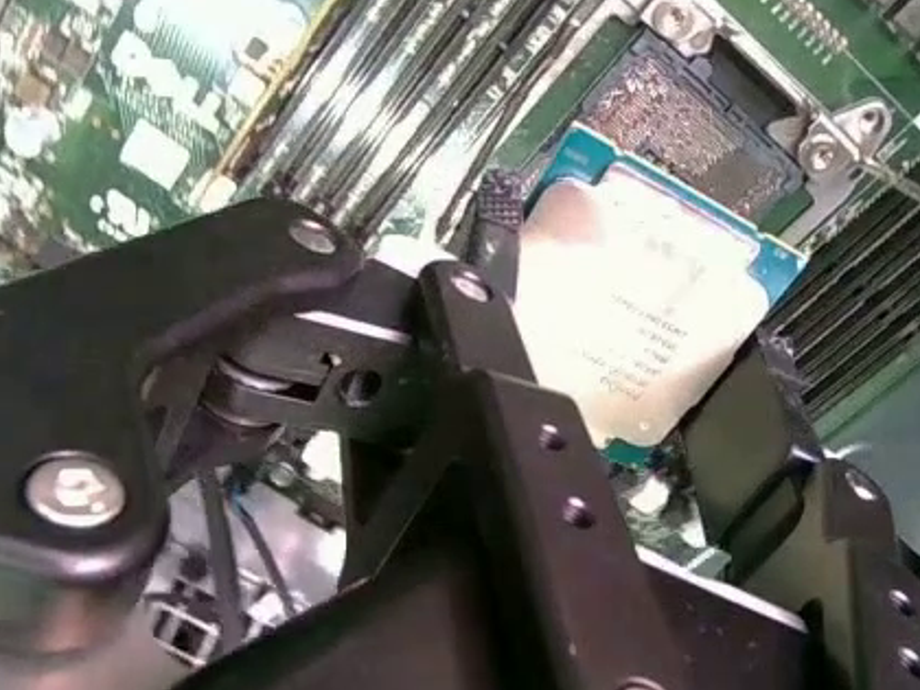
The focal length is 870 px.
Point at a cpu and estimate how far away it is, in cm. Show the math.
Pixel: (664, 299)
Endpoints: (519, 236), (728, 365)
Size in pixels = sqrt((728 - 519)^2 + (365 - 236)^2) = 246 px
Physical size: about 4.2 cm
Distance = focal length * physical size / size in pixels = 870 * 4.2 / 246 = 14.9 cm
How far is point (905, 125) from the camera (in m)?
0.198
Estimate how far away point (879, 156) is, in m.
0.202
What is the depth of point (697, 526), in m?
0.246
